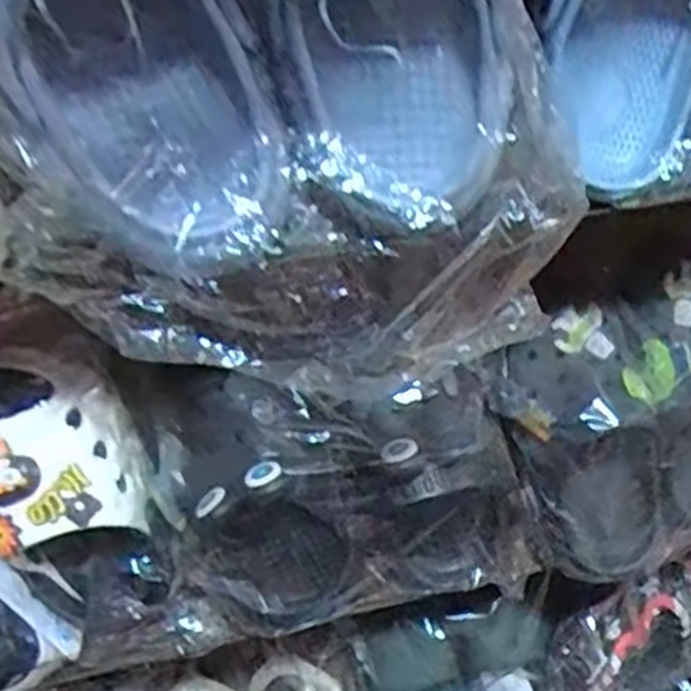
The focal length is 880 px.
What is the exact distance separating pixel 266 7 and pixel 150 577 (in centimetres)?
30.2

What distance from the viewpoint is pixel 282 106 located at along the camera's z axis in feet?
1.215

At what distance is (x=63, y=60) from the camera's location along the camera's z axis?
0.346m

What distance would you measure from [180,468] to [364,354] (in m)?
0.168

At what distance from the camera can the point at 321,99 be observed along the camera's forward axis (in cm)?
36.3

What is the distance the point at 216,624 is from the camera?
0.529 metres

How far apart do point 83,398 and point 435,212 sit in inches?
9.26

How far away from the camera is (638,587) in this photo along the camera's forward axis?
65.0cm

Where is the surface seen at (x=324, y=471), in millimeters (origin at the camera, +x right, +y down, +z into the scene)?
(-10, 65, 458)

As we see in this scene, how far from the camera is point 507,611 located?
2.040ft

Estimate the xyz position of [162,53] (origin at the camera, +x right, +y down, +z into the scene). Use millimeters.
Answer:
(-60, -98, 356)

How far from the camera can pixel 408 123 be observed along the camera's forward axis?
1.245 feet

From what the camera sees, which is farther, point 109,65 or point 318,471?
point 318,471

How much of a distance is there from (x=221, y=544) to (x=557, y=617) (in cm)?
28.7

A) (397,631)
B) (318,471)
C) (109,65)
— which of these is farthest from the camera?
(397,631)

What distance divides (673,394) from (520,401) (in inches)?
3.43

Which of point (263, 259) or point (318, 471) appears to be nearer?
point (263, 259)

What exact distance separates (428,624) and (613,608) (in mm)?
139

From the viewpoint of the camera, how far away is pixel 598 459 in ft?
1.571

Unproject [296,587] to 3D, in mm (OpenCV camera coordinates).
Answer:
(-28, 137, 494)

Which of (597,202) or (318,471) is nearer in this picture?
(597,202)

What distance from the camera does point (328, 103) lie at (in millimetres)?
365

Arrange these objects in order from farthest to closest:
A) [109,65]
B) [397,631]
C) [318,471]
[397,631], [318,471], [109,65]
